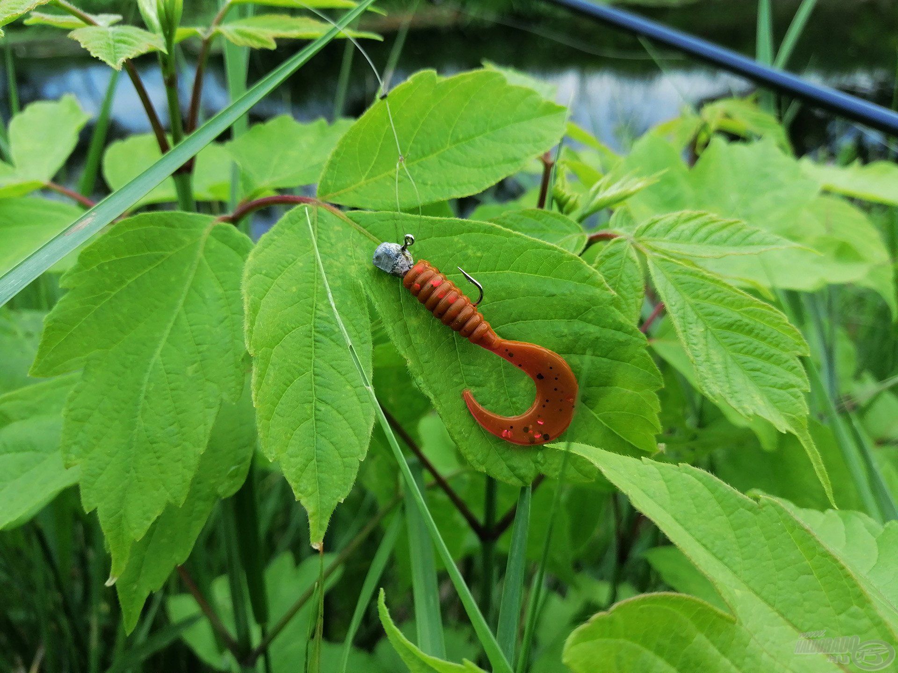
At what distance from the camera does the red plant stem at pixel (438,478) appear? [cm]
It's 21.9 centimeters away.

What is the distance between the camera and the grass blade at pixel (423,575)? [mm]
Approximately 192 millimeters.

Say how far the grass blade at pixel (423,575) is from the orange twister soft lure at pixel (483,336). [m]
About 0.057 meters, straight-line.

